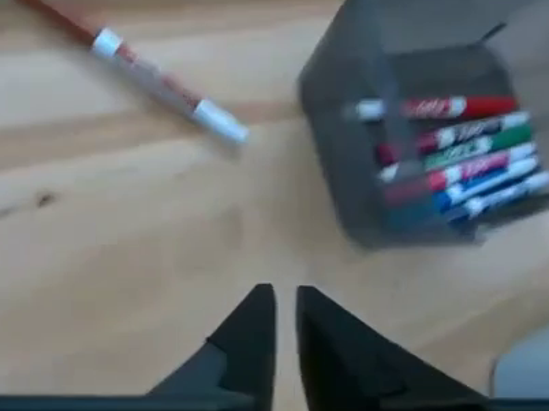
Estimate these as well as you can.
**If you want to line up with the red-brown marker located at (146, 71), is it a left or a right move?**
left

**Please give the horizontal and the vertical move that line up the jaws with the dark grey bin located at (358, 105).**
right by 1.6 inches; up by 1.6 inches

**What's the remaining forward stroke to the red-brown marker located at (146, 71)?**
5.7 inches

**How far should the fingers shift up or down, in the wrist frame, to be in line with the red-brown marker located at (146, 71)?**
up by 2.2 inches

